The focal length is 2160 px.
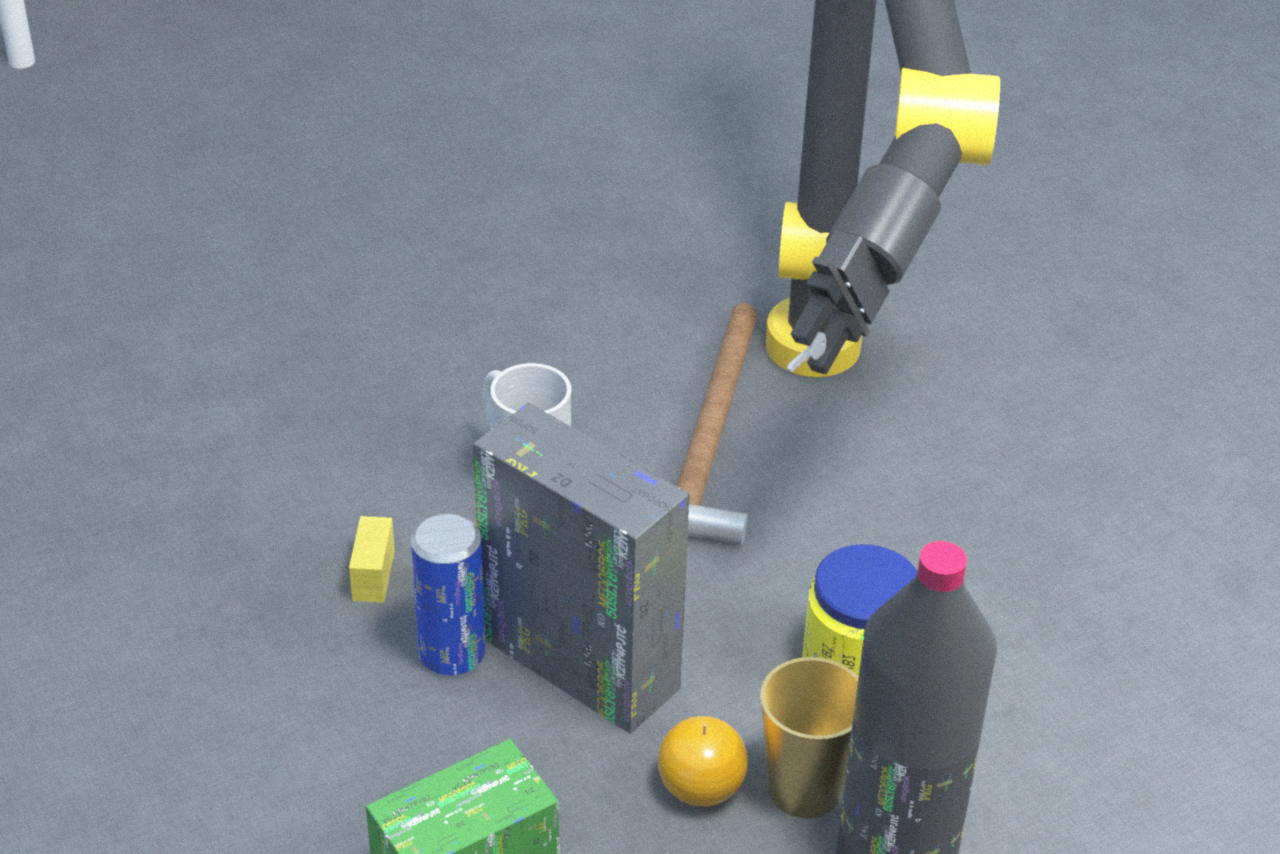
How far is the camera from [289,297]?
6.794 feet

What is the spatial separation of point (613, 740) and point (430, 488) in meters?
0.324

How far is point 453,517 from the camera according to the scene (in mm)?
1655

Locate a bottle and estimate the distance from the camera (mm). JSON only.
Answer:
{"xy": [918, 714], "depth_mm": 1417}

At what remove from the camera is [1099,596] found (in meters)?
1.792

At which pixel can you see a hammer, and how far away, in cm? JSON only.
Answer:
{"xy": [712, 433], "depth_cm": 190.0}

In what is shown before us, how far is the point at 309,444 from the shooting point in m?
1.914

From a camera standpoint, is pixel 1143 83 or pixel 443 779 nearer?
pixel 443 779

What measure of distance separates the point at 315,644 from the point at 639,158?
2.425 feet

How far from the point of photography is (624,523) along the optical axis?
1.542 m

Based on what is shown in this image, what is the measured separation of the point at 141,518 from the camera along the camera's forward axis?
6.037 feet

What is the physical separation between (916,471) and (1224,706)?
0.346 metres

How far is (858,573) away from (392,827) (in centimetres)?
41.2

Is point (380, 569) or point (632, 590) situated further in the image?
point (380, 569)

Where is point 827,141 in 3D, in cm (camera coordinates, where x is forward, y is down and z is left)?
(186.8, -24.6, -16.2)

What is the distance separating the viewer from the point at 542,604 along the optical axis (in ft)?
5.433

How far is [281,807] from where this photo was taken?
5.288 ft

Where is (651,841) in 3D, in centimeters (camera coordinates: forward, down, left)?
(159.5, 30.5, -0.8)

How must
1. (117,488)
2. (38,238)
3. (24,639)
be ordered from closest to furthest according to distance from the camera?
1. (24,639)
2. (117,488)
3. (38,238)
